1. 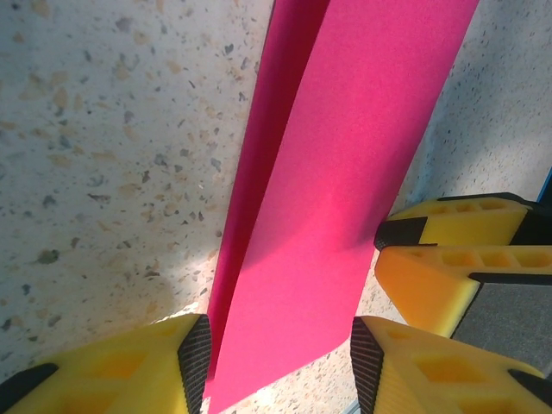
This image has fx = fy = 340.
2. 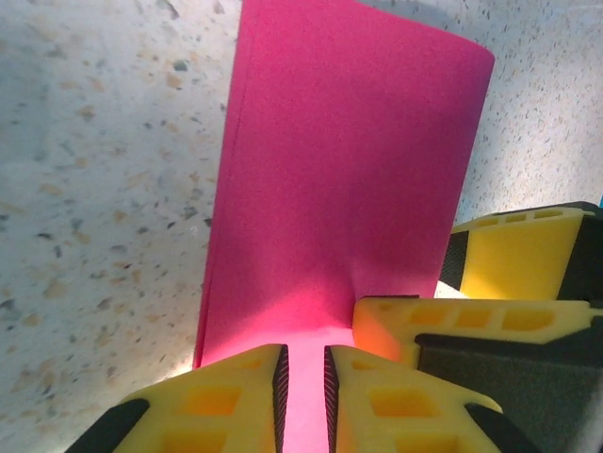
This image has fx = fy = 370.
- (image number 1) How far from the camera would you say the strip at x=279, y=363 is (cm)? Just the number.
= 14.6
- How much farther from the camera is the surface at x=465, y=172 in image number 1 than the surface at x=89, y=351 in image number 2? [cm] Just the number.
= 14.0
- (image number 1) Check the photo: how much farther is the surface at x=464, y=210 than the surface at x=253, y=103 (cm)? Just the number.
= 7.6
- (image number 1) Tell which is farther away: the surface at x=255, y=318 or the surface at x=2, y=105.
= surface at x=255, y=318
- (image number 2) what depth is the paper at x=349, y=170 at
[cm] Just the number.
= 11.1
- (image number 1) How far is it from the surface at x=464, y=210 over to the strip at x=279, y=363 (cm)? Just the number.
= 11.4
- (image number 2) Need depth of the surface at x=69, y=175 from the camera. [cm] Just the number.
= 6.8
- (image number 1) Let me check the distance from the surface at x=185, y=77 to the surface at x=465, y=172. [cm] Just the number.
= 20.4
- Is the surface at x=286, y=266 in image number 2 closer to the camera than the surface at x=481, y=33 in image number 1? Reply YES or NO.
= YES
